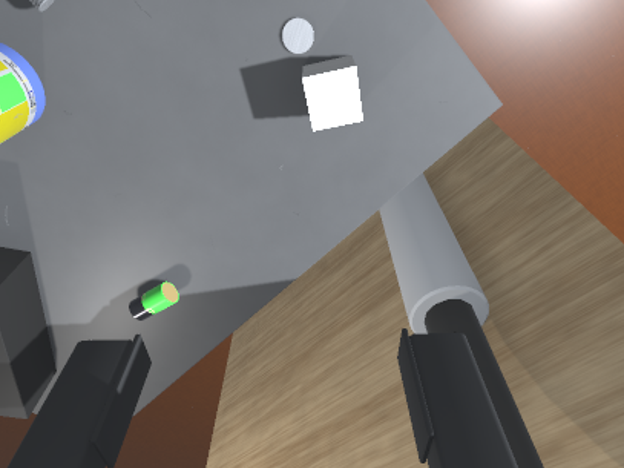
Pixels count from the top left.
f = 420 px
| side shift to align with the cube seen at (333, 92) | right 2.8 cm |
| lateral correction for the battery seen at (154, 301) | left 15.9 cm |
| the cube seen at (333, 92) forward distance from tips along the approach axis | 25.8 cm |
